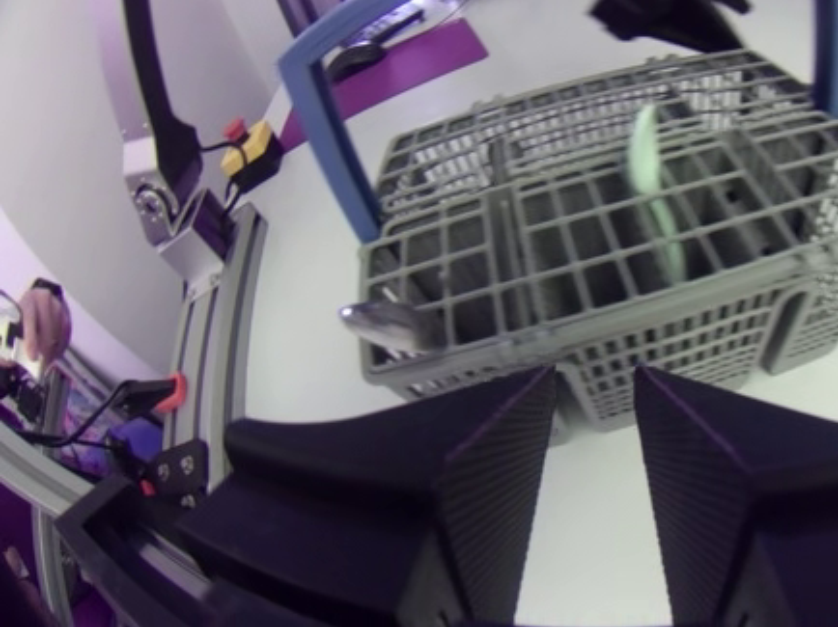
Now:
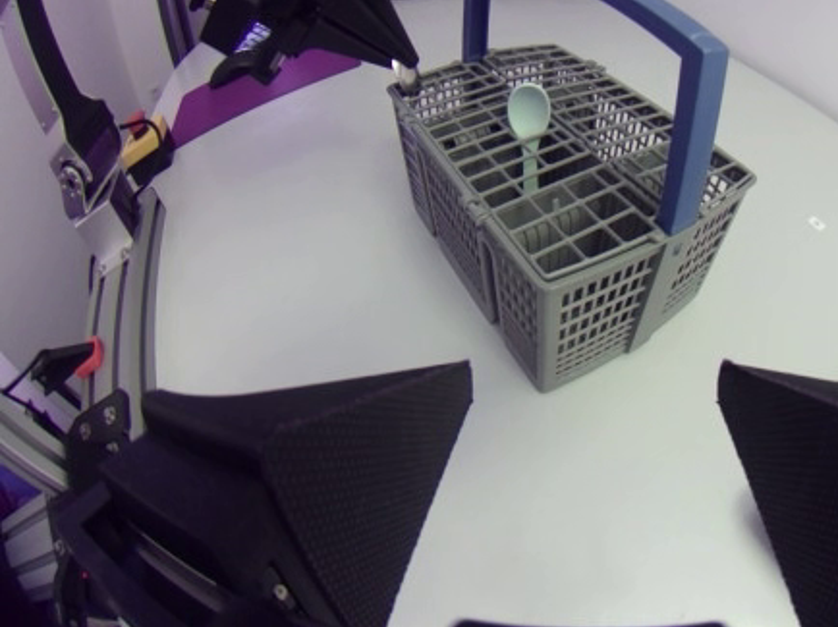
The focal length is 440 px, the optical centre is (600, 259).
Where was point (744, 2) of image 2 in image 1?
out of view
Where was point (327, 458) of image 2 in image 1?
on the gripper
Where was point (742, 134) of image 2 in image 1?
out of view
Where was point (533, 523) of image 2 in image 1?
out of view
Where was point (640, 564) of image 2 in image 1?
out of view
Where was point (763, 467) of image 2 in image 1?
on the gripper
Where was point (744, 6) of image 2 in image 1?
out of view
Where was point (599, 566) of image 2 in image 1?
out of view
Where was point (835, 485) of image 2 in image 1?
on the gripper
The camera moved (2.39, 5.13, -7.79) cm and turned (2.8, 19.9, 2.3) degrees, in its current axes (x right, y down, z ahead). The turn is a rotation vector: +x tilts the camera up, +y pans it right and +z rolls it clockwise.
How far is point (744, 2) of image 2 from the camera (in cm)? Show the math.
In image 1: out of view, so can't triangulate
Depth by eye ~ 62.6 cm
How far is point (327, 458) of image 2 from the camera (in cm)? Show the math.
In image 1: it moves with the camera, so can't triangulate
Depth by eye ~ 4.8 cm
